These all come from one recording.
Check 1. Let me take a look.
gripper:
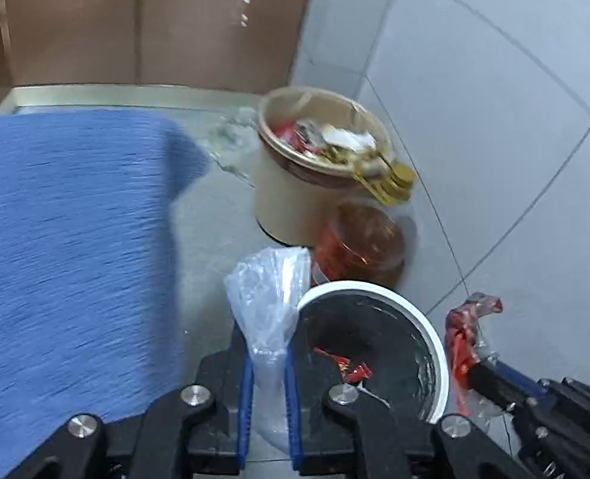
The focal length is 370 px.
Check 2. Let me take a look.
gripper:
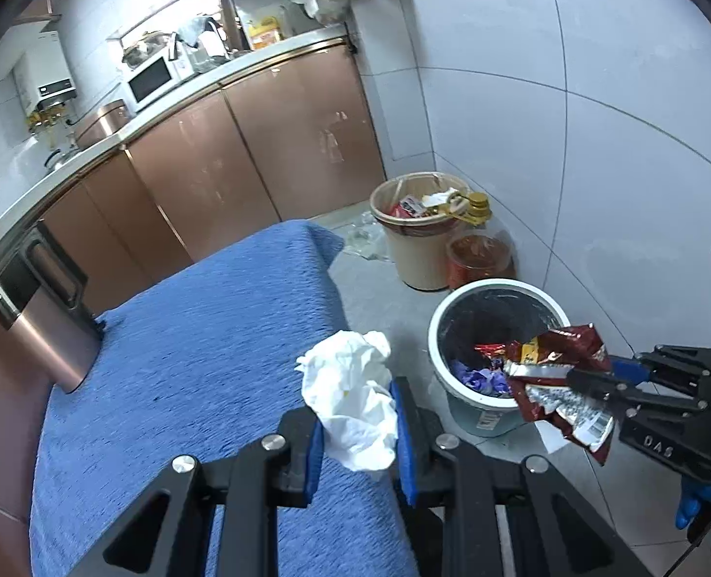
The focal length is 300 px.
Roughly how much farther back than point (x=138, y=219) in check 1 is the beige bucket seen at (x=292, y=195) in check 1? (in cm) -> 47.5 centimetres.
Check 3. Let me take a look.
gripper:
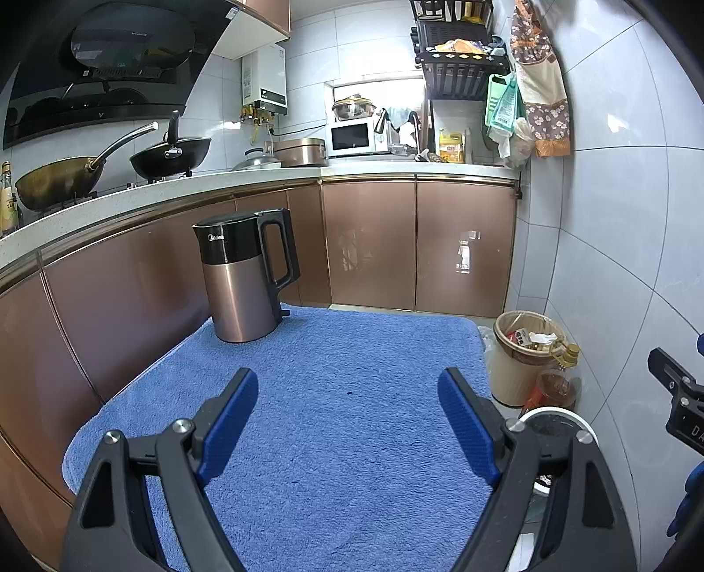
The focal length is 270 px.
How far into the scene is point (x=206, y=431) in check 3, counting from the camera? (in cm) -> 6.6 centimetres.
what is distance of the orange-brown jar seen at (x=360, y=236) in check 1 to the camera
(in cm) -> 63.0 centimetres.
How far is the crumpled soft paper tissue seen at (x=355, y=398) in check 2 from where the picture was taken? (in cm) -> 9.8 centimetres.
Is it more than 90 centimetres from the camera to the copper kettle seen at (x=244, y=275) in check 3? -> No.
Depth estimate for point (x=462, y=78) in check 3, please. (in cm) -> 91.5 centimetres.
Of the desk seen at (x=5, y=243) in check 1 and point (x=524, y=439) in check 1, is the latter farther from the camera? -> No.
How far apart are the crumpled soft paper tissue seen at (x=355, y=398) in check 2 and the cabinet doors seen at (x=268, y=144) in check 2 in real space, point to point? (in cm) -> 108.5 centimetres.
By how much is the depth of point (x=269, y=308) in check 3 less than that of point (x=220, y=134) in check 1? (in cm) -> 47.8 centimetres.
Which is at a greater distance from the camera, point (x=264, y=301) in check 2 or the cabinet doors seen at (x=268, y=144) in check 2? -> The cabinet doors seen at (x=268, y=144) in check 2.
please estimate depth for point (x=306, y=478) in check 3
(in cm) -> 24.5 centimetres.
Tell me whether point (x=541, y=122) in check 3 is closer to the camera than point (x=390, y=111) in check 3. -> Yes.
